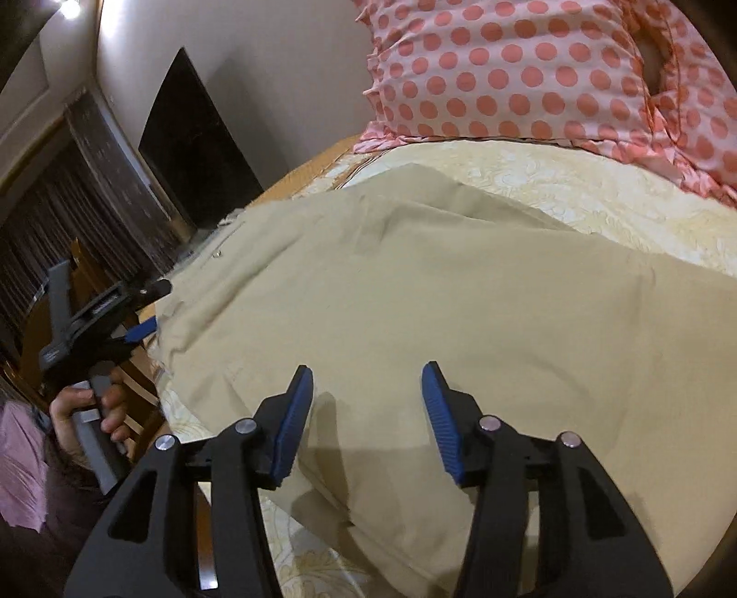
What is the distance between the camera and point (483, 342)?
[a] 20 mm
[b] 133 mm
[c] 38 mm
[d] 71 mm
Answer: [b] 133 mm
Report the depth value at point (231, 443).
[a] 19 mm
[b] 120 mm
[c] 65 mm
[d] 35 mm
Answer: [c] 65 mm
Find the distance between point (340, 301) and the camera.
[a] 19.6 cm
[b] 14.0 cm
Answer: [a] 19.6 cm
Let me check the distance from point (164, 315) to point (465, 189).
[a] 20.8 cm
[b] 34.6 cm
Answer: [b] 34.6 cm
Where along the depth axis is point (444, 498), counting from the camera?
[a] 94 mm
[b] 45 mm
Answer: [a] 94 mm
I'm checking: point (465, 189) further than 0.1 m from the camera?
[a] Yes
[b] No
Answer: [a] Yes
